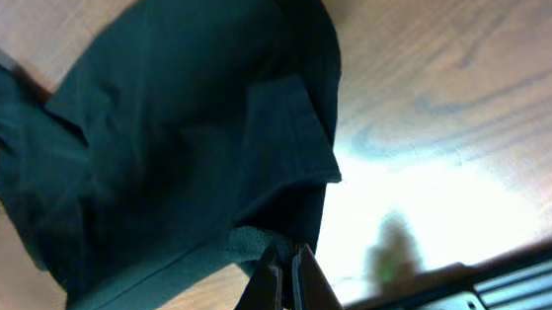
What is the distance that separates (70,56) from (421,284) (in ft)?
1.696

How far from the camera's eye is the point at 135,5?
0.363 meters

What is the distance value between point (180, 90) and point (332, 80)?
18.0cm

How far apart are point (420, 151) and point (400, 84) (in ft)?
0.238

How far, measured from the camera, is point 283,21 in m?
0.325

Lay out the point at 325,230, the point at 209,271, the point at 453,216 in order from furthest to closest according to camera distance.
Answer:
1. the point at 209,271
2. the point at 325,230
3. the point at 453,216

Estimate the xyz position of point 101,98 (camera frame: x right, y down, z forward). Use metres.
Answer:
(-0.224, -0.073, 0.416)

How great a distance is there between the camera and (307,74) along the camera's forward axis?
0.333 meters

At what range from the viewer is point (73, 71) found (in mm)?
416

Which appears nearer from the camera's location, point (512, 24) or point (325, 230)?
point (512, 24)

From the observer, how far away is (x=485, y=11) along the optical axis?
0.271 metres

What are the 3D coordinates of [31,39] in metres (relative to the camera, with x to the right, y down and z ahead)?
(-0.316, -0.149, 0.418)

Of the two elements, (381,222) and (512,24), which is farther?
(381,222)

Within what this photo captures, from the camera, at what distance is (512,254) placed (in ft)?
1.088

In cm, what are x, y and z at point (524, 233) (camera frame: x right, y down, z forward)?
(25.8, 8.1, 32.2)

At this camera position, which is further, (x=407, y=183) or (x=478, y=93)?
(x=407, y=183)

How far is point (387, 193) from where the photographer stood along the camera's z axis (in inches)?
13.82

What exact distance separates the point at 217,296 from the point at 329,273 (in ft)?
0.587

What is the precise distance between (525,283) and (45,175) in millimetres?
639

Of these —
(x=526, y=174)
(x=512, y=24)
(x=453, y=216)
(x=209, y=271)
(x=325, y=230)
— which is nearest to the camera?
(x=512, y=24)

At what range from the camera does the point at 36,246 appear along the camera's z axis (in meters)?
0.528

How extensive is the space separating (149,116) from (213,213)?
0.477 feet

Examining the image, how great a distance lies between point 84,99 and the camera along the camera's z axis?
1.387 feet
